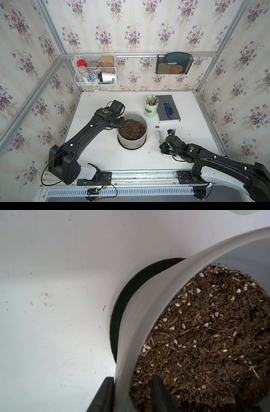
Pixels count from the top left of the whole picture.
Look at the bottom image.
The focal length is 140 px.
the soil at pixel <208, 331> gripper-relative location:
Right: 73 millimetres / up: 1 millimetre / forward: 50 millimetres
